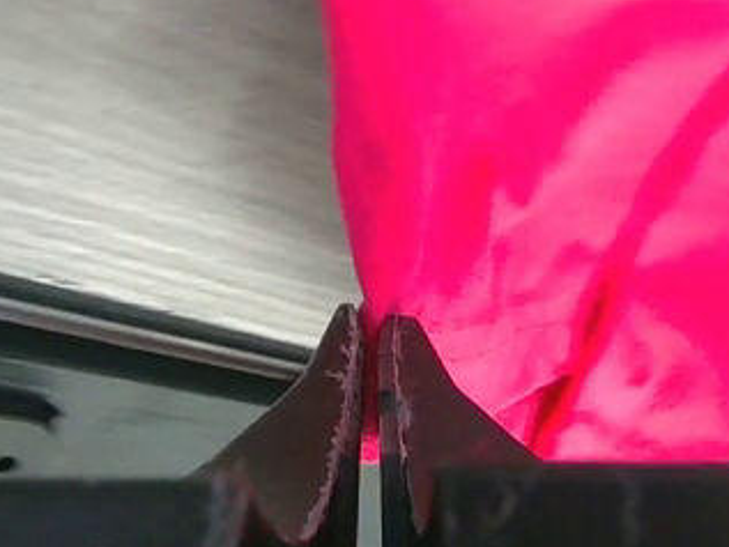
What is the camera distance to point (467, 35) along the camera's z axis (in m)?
0.19

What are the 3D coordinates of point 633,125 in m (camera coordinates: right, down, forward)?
(0.067, -0.037, 0.220)

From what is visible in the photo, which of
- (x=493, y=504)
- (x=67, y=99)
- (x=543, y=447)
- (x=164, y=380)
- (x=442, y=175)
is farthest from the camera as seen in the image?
(x=543, y=447)

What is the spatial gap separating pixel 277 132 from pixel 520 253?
7.1 centimetres

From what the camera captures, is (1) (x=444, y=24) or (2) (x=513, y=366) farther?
(2) (x=513, y=366)

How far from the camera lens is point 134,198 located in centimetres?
19.8

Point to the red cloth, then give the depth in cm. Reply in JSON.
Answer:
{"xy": [672, 63], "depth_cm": 21.4}

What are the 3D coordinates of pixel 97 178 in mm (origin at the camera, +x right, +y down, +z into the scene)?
(-56, -20, 192)

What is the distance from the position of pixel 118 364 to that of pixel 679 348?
15.4 cm

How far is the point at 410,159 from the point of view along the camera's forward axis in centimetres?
19.5

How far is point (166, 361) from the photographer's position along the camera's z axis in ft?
0.76

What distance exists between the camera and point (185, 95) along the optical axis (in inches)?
7.34

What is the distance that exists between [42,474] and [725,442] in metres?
0.20

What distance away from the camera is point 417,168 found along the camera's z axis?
198 mm

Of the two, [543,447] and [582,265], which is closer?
[582,265]

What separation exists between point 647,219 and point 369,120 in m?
0.09

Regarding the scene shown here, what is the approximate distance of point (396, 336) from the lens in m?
0.13

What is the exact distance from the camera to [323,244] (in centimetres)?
22.2
